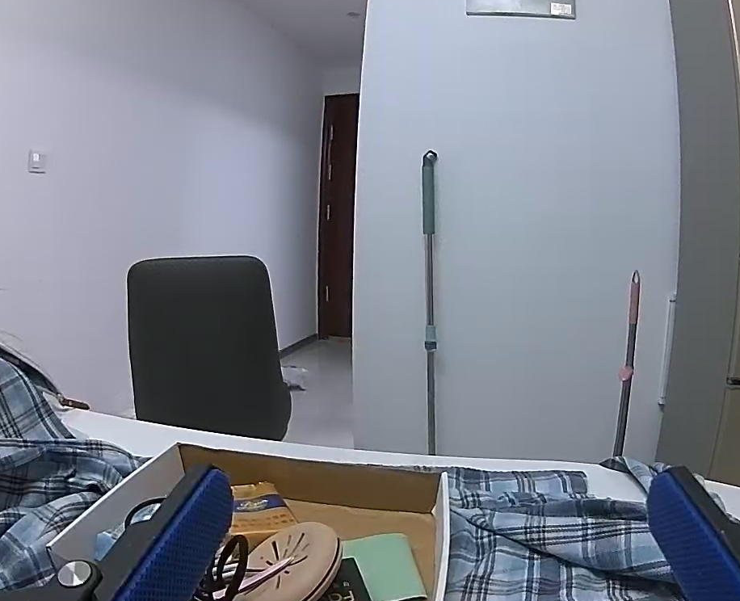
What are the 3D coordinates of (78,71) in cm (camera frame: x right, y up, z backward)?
(-128.1, 98.1, -170.4)

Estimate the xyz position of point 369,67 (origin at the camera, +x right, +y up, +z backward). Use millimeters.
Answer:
(-18, 723, -1425)

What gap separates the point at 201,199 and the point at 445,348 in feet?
6.363

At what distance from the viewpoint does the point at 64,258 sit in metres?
1.807

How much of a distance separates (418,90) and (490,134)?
0.256m

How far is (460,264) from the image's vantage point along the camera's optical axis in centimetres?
141.3

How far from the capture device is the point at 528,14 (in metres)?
1.257

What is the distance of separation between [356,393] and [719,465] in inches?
41.96

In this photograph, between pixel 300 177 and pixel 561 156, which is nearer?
pixel 561 156

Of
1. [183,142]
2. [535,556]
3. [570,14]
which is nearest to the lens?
[535,556]

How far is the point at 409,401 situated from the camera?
1497mm

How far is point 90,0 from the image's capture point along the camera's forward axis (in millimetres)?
1643

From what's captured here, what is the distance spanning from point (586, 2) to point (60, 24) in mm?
1973

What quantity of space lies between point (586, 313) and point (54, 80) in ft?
7.073

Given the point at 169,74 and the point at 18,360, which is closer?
the point at 18,360

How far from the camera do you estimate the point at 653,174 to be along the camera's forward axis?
1.211m

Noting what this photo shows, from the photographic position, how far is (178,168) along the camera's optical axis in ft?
8.264

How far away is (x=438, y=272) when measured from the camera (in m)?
1.433

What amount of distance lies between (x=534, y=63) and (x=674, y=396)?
103.9 cm

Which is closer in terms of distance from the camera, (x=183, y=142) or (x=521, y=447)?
(x=521, y=447)

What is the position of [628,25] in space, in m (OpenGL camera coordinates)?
(0.737, 0.841, -1.168)

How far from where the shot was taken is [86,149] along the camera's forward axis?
185.1 cm

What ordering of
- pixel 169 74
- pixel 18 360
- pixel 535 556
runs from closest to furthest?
1. pixel 535 556
2. pixel 18 360
3. pixel 169 74
